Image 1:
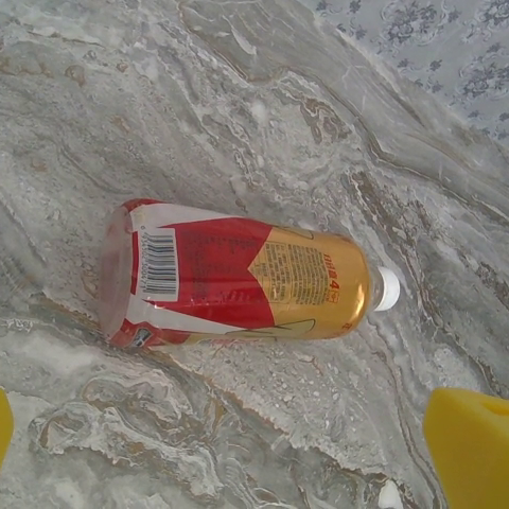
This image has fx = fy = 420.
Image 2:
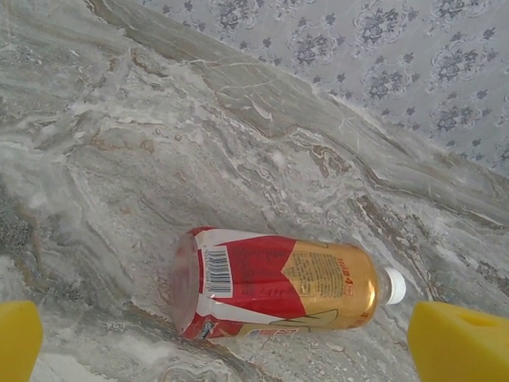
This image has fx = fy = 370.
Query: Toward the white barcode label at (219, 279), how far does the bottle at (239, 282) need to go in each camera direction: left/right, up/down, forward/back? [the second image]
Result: 0.5 inches left, 0.1 inches up, 0.1 inches back
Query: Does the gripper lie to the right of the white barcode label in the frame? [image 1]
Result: yes
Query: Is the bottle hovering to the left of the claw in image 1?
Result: yes
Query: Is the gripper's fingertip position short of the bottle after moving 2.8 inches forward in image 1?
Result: yes
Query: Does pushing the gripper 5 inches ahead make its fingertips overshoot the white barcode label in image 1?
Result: yes
